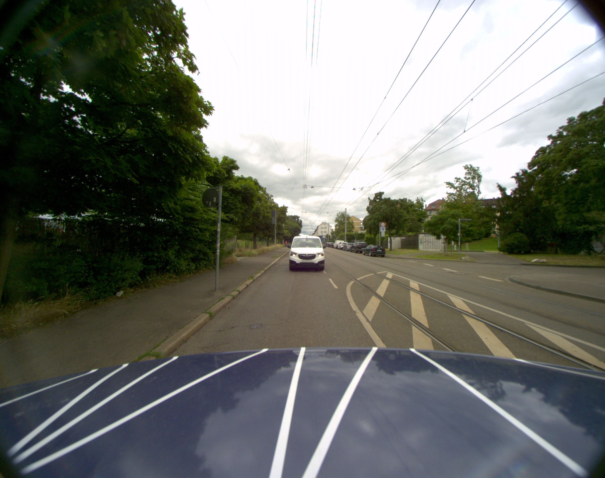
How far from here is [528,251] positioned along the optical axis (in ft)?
75.0

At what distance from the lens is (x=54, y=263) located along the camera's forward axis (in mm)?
4316

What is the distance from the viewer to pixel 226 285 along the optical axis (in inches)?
288

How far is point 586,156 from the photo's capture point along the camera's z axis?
1625cm

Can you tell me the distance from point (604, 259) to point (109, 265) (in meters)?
30.2

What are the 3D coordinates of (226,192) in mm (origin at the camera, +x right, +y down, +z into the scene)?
(-3508, -2213, 9602)

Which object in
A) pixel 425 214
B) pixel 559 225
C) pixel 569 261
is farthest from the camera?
pixel 425 214

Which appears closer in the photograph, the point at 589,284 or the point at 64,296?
the point at 64,296

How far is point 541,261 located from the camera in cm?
1665

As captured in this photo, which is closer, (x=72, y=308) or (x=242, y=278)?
(x=72, y=308)

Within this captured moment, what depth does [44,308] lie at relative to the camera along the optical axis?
3789mm

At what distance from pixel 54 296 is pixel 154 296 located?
189 centimetres

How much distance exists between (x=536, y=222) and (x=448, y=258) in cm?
1280

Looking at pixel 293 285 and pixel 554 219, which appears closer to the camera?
pixel 293 285

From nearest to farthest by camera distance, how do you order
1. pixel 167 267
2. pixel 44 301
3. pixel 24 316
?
1. pixel 24 316
2. pixel 44 301
3. pixel 167 267

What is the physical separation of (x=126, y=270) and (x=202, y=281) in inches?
111

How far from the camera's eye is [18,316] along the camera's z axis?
3214 mm

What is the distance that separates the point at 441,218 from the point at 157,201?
24.0 meters

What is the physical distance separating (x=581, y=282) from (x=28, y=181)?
16125 mm

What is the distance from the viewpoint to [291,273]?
34.8ft

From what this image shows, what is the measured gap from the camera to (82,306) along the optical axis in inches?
163

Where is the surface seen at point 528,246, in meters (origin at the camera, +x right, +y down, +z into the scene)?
(23.08, 0.51, 21.85)

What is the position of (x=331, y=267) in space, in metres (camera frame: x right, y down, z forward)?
(1.70, 1.59, 13.13)
